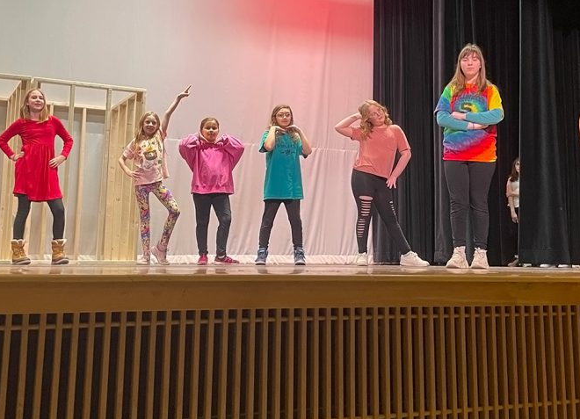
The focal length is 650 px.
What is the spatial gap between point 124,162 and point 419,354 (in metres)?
3.44

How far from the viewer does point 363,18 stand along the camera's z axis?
8.21m

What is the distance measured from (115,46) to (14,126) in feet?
9.35

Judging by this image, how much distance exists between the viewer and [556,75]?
6383mm

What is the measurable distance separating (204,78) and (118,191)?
1.60m

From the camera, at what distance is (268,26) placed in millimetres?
7715

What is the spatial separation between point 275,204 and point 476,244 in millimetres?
1577

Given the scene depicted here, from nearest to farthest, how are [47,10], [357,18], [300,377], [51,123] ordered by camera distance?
[300,377]
[51,123]
[47,10]
[357,18]

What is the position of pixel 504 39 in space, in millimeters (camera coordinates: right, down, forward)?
(2973, -2346, 8737)

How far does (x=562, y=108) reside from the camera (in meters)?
6.51

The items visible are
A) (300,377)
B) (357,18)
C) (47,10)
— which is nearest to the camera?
(300,377)

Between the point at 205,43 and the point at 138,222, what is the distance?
2.19 meters

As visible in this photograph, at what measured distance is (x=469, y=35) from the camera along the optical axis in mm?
8252

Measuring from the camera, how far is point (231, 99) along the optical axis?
24.7 ft

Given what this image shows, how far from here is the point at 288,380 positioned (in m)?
2.22

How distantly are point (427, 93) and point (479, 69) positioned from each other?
424cm

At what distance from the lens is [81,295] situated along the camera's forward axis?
2.02 metres

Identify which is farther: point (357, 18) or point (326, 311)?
point (357, 18)

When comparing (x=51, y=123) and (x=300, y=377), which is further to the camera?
(x=51, y=123)

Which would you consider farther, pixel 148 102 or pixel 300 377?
pixel 148 102

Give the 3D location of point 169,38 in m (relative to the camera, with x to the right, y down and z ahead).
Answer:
(-1.34, -1.92, 7.33)

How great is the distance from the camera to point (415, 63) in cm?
824

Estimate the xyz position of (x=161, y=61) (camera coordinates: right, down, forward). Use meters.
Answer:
(-1.42, -1.65, 7.30)
